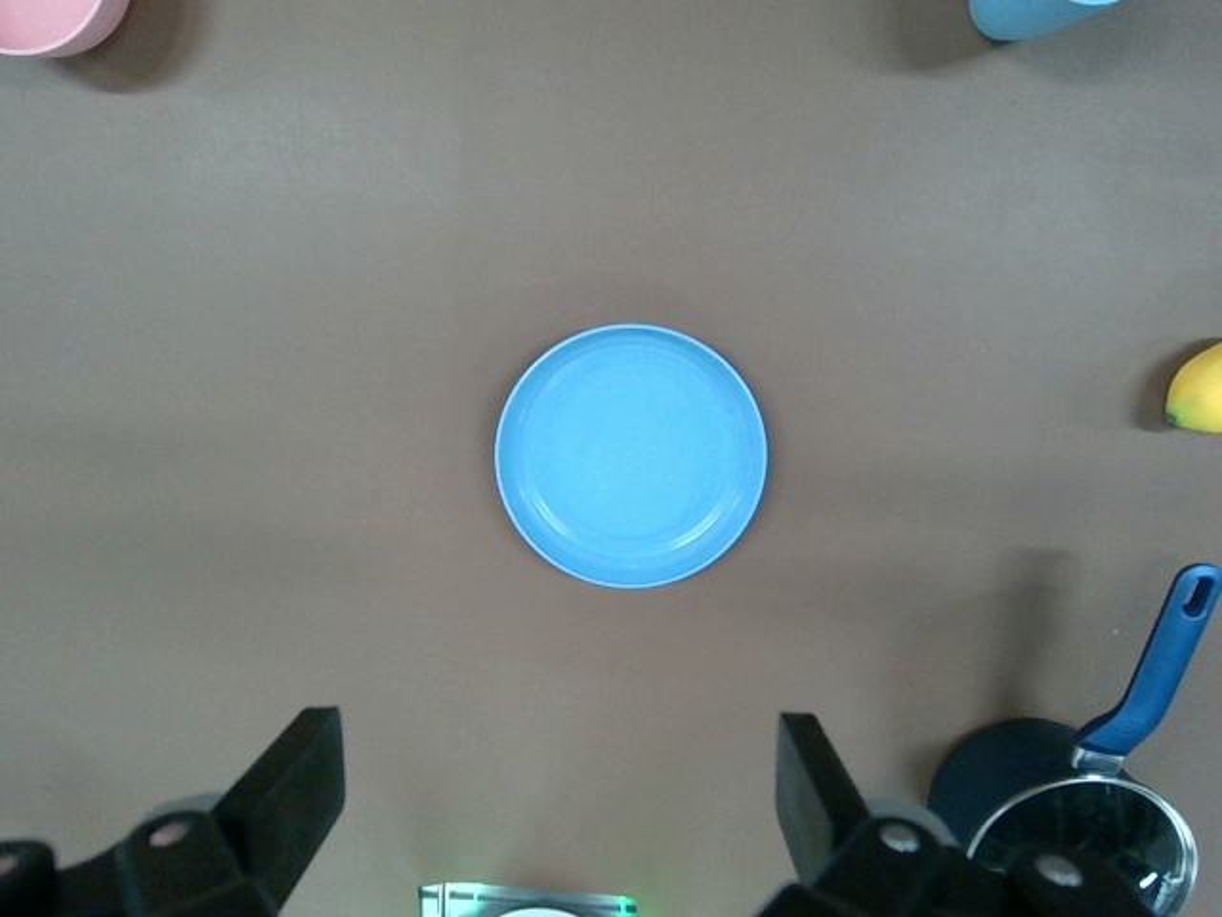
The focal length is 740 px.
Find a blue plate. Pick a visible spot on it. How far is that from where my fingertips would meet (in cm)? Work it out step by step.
Where the fingertips would meet: at (567, 730), depth ≈ 16.4 cm
Blue plate: at (632, 455), depth ≈ 56.3 cm
Ahead = object depth − fingertip depth = 56.3 − 16.4 = 39.9 cm
Right of the fingertips ≈ 2.4 cm
Down from the fingertips ≈ -6.4 cm
Total distance = √(ahead² + right² + down²) = √(39.9² + 2.4² + (-6.4)²) = 40.5 cm
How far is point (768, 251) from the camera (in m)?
0.53
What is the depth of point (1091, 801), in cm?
54.8
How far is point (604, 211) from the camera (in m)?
0.53
